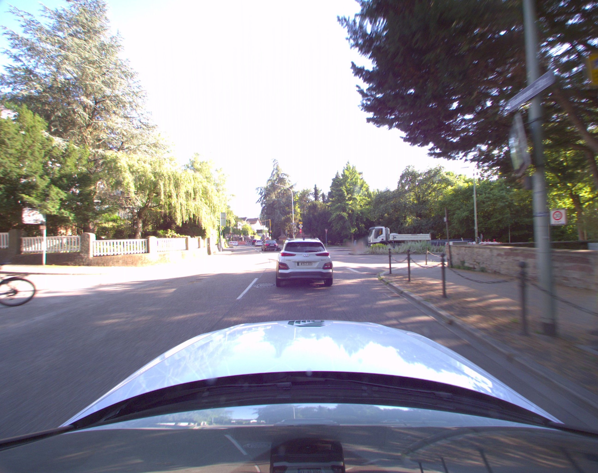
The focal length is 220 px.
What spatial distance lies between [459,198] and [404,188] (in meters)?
7.82

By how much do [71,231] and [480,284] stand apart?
92.3 ft

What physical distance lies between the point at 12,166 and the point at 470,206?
37.2m

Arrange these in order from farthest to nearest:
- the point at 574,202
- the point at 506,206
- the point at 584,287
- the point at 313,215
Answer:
the point at 313,215 > the point at 506,206 > the point at 574,202 > the point at 584,287

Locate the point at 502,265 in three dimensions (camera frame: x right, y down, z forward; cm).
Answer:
(685, 103, 770)

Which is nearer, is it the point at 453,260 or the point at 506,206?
the point at 453,260

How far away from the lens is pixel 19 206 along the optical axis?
1103cm

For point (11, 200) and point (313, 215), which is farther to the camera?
point (313, 215)

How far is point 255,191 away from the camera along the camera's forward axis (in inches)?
2547

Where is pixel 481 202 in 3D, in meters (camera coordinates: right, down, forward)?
(20.50, -3.73, 25.66)

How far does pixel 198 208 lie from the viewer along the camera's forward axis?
15.0 meters

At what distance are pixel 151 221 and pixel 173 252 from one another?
30.9 ft

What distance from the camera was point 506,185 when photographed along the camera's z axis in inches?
352

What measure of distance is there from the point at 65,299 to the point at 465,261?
44.7ft

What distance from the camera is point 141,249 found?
13.5m

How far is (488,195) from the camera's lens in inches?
1000

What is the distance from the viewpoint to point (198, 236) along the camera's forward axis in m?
20.3

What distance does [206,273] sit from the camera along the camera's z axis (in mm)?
9986

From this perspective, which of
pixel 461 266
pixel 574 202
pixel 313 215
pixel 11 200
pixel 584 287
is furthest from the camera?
pixel 313 215

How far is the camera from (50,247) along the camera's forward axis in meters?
11.9

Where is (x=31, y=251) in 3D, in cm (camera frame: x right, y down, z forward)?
(-1400, 85, 1151)

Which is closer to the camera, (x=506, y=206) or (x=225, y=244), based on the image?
(x=506, y=206)

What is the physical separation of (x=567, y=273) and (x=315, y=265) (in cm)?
636
